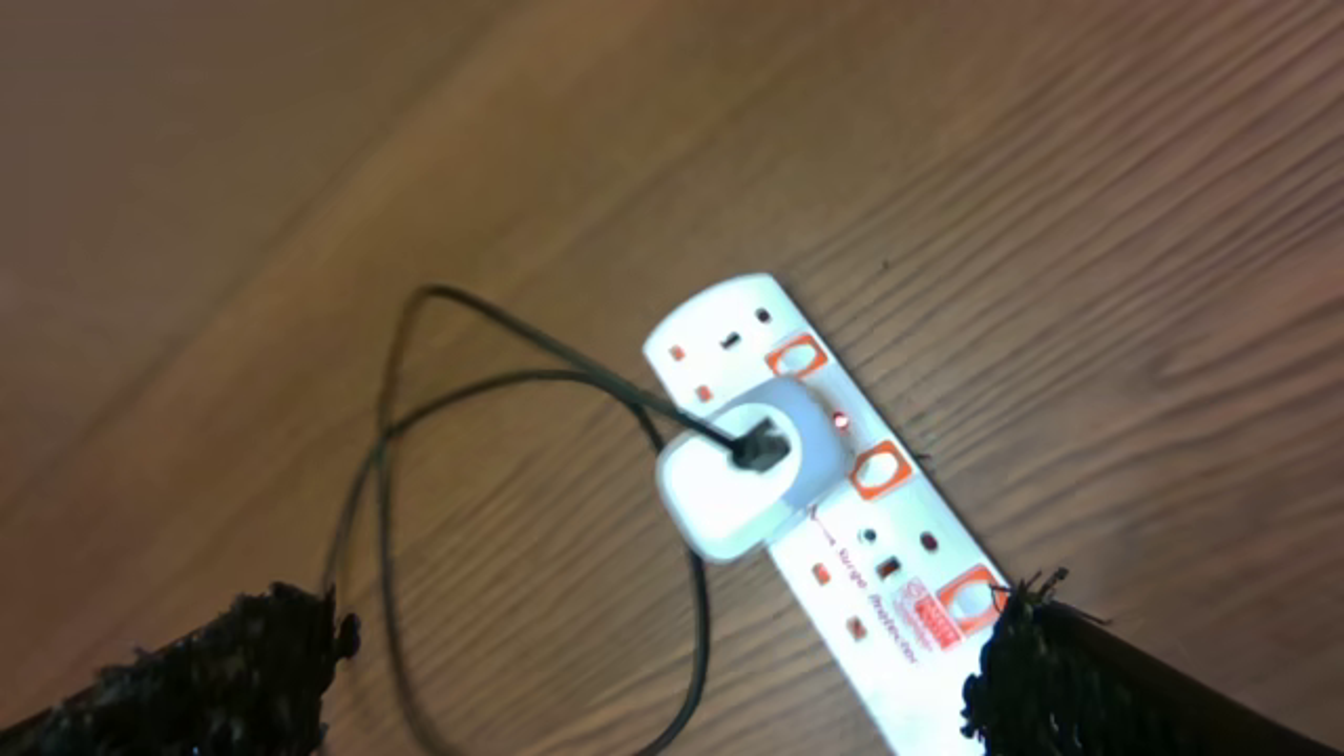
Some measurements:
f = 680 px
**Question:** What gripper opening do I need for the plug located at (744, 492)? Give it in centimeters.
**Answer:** 4.8 cm

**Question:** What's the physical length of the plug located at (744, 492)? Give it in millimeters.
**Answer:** 68 mm

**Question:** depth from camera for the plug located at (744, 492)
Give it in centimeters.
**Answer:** 23.9 cm

